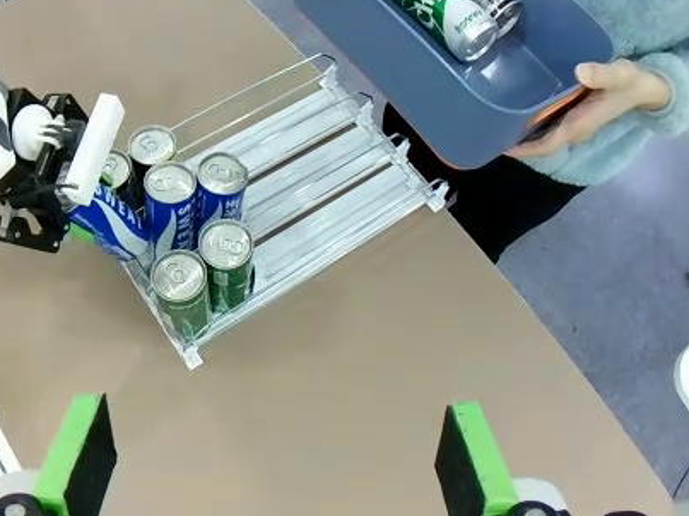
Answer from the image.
Of point <414, 267> and the bin at <524, 76>, the one nearer the lens is the bin at <524, 76>.
Seen from the camera, point <361, 450> lies at a depth of 64.3 cm.
Looking at point <173, 217> and point <332, 152>, the one further back is point <332, 152>.
Measured from the camera, the closer of point <660, 274> and point <91, 0> is point <91, 0>.
The range from the camera to point <549, 229> is 189.4 cm.
The segment joining point <361, 450> and the bin at <524, 76> has a length of 42.4 cm.
